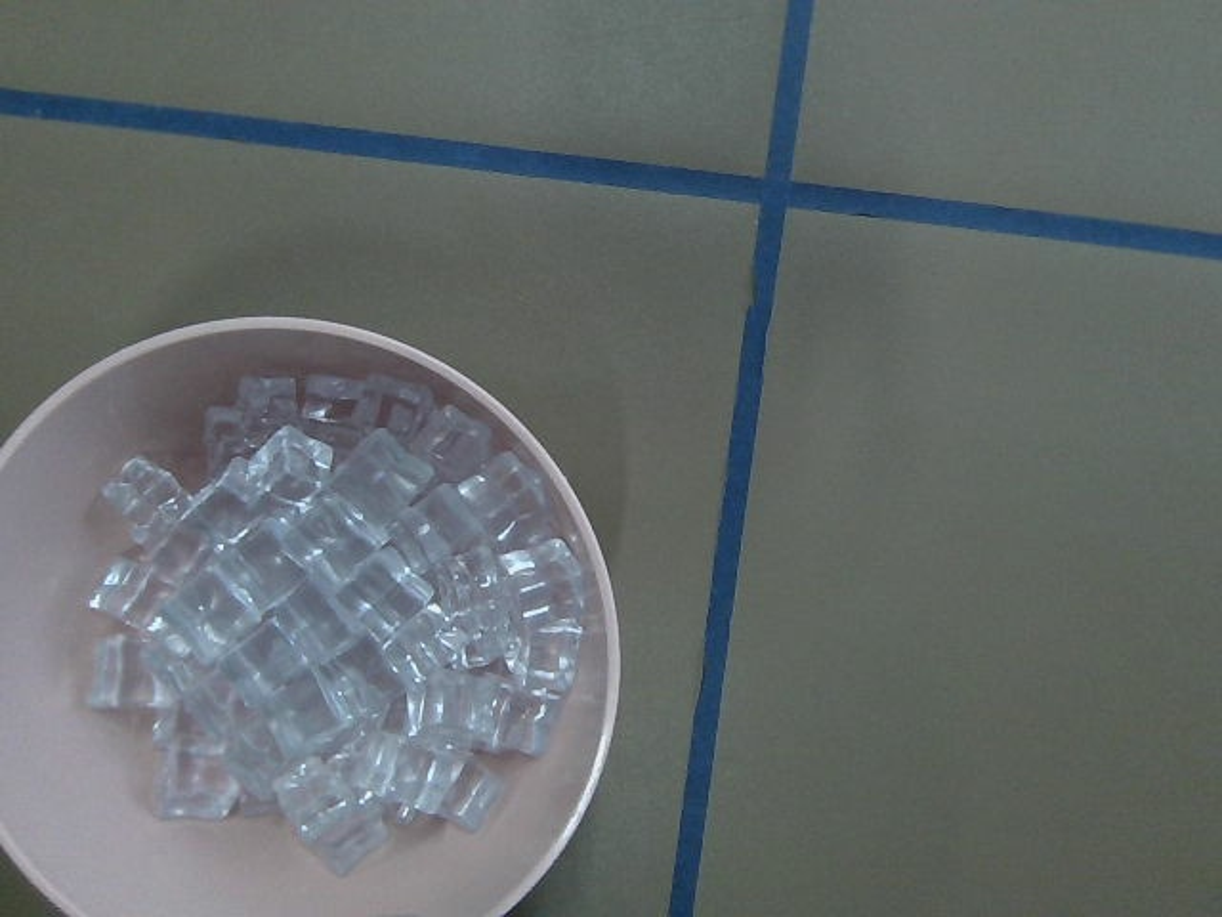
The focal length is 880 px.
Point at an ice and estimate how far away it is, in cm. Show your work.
Position in the image: (125, 686)
Edges: (130, 637), (130, 707)
Size in pixels = 707 - 637 = 70 px
Real size ≈ 2.5 cm
Depth = focal length × real size / size in pixels = 880 × 2.5 / 70 = 31.4 cm
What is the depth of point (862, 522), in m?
0.355
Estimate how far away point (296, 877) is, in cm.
31.2
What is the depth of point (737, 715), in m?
0.359
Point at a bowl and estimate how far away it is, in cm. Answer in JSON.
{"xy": [83, 831], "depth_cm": 28.7}
